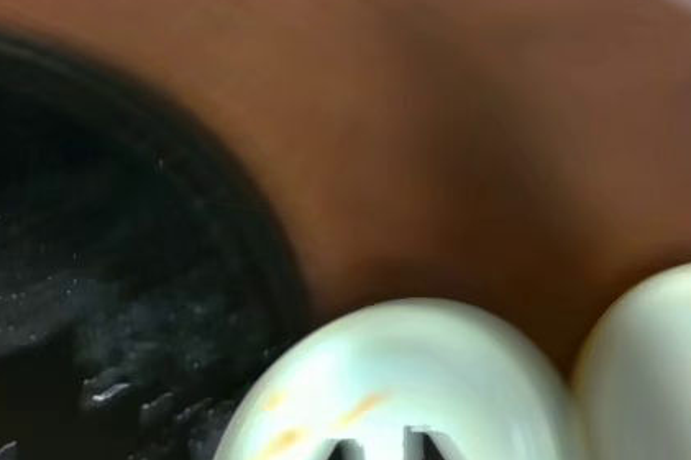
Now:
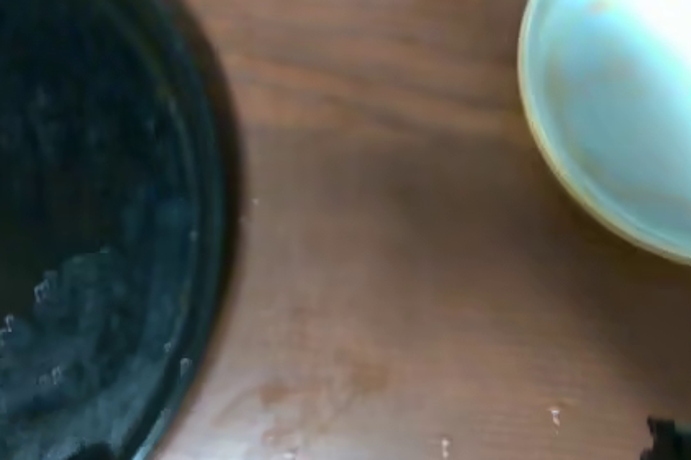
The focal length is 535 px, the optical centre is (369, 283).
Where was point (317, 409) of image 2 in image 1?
out of view
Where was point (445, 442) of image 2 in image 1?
out of view
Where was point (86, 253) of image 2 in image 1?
out of view
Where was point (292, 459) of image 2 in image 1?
out of view
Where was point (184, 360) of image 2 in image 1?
out of view
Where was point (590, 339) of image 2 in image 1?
out of view
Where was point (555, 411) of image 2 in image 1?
out of view
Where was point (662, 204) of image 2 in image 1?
out of view
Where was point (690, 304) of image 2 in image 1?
out of view
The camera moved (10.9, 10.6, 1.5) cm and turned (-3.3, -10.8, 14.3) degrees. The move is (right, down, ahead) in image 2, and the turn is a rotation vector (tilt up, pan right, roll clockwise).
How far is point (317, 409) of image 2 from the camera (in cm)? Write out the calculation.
Same point in image 1: out of view, so can't triangulate
Depth by eye: about 23.9 cm
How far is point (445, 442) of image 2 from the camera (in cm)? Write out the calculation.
Same point in image 1: out of view, so can't triangulate
Depth by eye: about 23.6 cm
